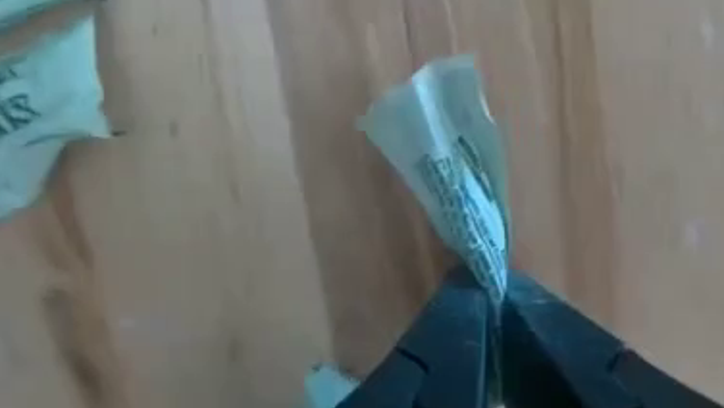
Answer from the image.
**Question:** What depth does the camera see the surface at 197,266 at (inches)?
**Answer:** About 4.8 inches.

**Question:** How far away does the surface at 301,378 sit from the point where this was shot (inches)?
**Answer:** About 4.8 inches.

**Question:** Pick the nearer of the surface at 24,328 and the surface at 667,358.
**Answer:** The surface at 667,358.

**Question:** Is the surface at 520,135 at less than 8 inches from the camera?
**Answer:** Yes.

